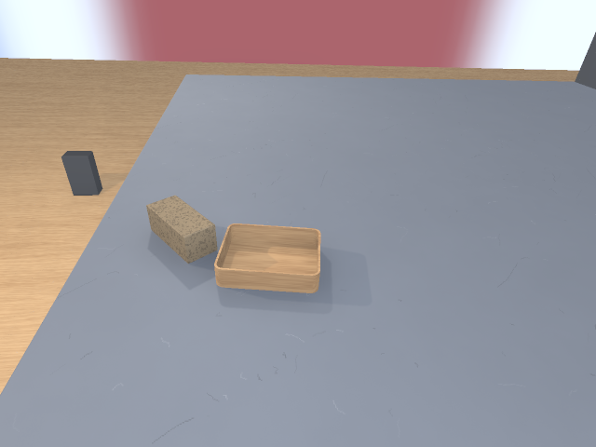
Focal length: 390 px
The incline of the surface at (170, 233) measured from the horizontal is 89°.
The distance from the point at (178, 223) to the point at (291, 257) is 10.3 cm.
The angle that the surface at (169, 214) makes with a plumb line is 90°.
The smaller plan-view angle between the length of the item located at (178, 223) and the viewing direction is 45°.
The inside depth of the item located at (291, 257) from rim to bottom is 1.7 cm.
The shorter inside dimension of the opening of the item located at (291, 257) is 6.2 cm.
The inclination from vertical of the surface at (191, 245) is 0°.
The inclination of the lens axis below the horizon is 34°.
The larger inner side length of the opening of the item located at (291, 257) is 8.1 cm.
